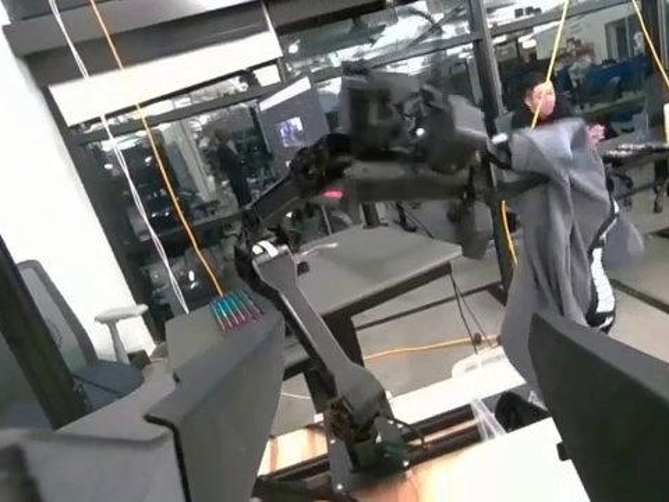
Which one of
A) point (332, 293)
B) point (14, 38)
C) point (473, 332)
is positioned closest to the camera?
point (332, 293)

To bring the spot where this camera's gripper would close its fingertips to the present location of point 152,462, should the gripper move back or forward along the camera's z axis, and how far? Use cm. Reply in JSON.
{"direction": "back", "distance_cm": 5.4}

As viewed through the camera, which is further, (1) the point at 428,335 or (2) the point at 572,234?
(1) the point at 428,335

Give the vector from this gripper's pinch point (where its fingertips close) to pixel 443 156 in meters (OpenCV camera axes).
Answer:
(0.086, -0.109, 0.321)

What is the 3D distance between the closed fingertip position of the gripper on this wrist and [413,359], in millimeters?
2634

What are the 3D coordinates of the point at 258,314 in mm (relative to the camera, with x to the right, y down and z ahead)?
(-211, 180, 1309)

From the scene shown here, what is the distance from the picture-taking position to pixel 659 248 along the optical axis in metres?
2.906

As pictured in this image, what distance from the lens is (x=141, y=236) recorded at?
12.194 feet

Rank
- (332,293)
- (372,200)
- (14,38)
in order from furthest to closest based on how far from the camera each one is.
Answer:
(14,38) → (332,293) → (372,200)

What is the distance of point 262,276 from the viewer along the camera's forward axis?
0.684 metres

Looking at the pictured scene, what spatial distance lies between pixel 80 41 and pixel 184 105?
0.764 meters

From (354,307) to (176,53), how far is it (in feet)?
10.029

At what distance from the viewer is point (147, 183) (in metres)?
3.687

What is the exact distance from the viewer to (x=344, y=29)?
345.6cm

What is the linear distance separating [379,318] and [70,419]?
2722mm

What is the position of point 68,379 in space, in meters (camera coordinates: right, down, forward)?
(-0.346, 0.169, 0.623)

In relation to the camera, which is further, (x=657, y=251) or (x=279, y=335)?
(x=657, y=251)

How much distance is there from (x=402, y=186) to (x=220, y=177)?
11.457 ft

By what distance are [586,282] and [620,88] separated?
3.897 m

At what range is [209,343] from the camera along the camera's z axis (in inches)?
50.41

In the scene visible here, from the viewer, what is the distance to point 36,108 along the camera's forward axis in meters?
3.293

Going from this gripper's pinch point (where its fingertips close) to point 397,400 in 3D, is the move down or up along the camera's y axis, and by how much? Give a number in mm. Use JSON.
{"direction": "down", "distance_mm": 278}

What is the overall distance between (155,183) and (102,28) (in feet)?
3.649

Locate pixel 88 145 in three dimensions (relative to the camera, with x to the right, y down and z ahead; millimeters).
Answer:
(-1818, -783, 3515)

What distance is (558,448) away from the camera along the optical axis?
0.425 metres

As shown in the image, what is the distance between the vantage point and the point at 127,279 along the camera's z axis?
3.656 meters

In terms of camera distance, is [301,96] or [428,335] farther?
[428,335]
